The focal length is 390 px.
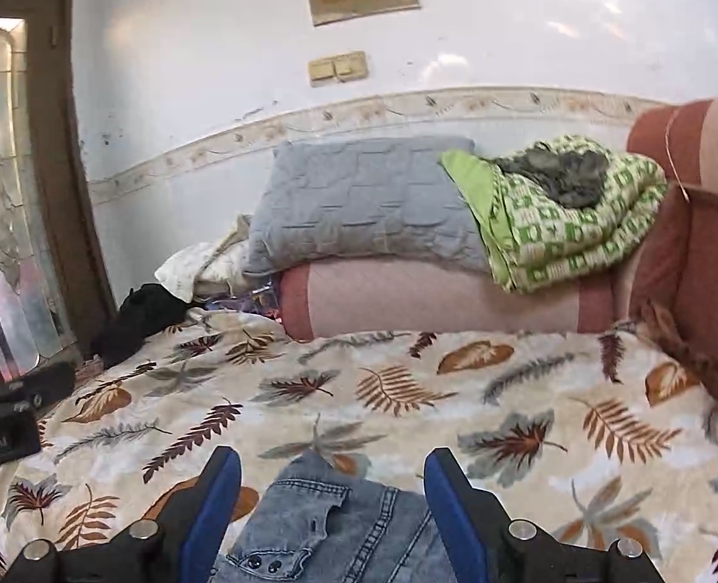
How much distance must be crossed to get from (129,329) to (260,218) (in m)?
0.457

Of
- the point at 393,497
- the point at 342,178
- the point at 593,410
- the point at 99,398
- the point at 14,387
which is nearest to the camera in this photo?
the point at 14,387

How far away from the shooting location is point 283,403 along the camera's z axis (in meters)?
0.616

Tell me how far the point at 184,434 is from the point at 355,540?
38.7 cm

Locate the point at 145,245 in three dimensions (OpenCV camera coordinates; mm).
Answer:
(-827, -208, 1354)

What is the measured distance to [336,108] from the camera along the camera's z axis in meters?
1.060

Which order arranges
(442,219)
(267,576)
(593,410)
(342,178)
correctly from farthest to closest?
(342,178), (442,219), (593,410), (267,576)

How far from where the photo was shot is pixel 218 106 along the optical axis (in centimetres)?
113.5

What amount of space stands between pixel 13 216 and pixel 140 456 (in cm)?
108.5

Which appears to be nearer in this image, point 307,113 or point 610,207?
point 610,207

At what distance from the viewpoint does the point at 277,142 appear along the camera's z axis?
1128 mm

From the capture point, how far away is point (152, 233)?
1.330m

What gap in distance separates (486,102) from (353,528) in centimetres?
106.2

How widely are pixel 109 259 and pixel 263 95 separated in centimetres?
88.7

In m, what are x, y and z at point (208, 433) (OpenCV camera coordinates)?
(-0.236, 0.220, 0.549)

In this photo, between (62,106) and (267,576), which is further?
(62,106)

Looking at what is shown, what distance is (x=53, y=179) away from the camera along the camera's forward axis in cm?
107.6

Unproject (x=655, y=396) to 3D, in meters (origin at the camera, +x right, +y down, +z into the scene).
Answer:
(0.491, 0.146, 0.480)

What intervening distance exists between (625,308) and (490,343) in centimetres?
35.5

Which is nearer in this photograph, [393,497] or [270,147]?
[393,497]

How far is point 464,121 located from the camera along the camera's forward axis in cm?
98.8

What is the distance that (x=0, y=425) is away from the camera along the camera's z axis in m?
0.086

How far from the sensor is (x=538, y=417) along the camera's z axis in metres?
0.497
